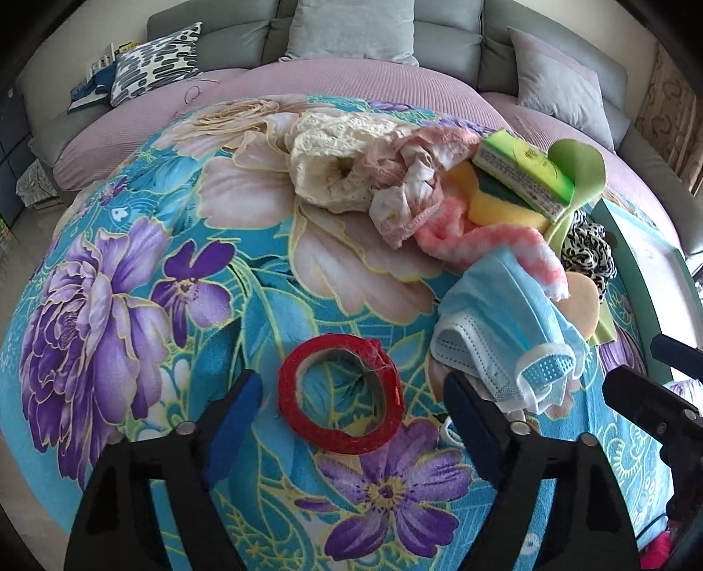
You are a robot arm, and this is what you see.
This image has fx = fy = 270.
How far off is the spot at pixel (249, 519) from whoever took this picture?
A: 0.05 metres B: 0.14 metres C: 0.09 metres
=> C
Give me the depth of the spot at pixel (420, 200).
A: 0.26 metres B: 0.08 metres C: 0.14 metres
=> C
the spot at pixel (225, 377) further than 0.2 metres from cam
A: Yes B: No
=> B
